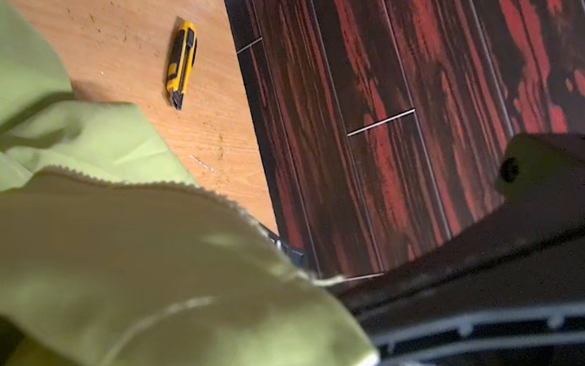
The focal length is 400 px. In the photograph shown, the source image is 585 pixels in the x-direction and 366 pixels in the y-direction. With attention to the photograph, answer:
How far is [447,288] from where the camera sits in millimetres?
89

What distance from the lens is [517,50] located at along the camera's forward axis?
0.606m

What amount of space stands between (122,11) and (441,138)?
48.6 centimetres

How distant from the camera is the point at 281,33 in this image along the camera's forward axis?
2.476ft

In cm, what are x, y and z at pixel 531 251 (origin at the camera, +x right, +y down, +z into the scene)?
(5.1, 1.4, 9.4)

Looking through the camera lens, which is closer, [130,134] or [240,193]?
[130,134]

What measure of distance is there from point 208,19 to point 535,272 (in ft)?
2.228

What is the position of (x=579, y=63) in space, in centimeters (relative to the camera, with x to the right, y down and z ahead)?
(36.5, -14.3, 57.7)

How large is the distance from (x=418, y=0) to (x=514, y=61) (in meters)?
0.163

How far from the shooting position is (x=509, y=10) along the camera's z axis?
0.609 metres

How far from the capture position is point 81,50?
1.336 feet

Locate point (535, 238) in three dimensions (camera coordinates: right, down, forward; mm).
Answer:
(52, 11, 94)

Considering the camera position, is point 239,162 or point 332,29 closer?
point 239,162

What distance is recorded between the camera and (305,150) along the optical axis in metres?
0.734

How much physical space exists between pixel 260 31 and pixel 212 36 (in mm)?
131

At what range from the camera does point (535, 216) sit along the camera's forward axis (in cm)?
10.0

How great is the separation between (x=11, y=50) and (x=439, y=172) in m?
0.574

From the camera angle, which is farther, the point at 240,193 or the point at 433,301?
the point at 240,193

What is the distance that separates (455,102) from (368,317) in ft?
1.995

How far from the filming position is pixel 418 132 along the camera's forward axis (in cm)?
65.7

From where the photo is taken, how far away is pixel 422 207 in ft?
2.148

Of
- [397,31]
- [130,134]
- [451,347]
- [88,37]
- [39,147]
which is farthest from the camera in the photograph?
[397,31]

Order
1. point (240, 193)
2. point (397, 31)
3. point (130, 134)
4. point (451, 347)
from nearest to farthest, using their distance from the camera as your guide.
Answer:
point (451, 347) < point (130, 134) < point (240, 193) < point (397, 31)
